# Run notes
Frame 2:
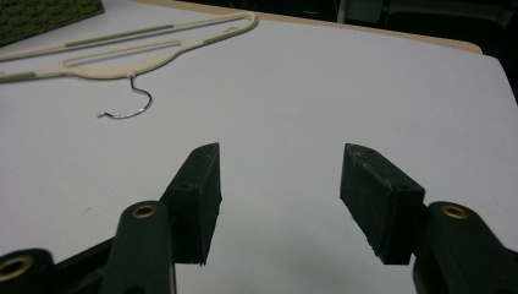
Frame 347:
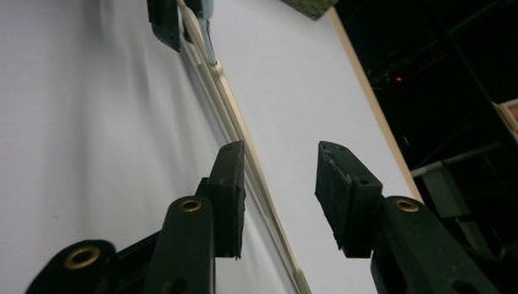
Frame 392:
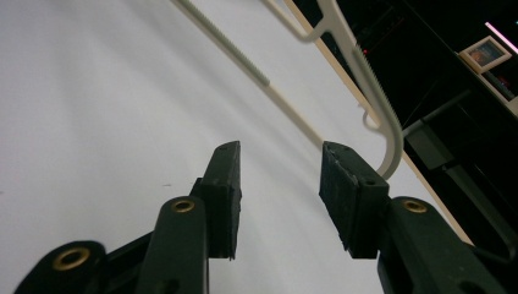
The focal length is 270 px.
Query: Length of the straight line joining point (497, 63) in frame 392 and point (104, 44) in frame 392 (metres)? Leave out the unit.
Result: 1.317
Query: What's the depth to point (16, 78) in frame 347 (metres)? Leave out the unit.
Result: 0.164
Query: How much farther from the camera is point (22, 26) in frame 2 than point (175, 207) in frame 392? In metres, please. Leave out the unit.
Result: 0.322
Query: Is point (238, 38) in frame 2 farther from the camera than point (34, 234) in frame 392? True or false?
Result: true
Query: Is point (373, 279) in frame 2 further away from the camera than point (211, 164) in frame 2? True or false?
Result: true
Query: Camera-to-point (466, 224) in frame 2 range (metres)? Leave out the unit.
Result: 0.063
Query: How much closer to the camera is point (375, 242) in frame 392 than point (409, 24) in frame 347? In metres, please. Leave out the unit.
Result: 1.353
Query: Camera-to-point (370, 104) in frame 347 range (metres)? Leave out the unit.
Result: 0.536
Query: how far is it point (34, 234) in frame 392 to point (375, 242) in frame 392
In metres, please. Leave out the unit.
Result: 0.162
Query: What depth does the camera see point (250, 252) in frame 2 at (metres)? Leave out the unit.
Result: 0.156
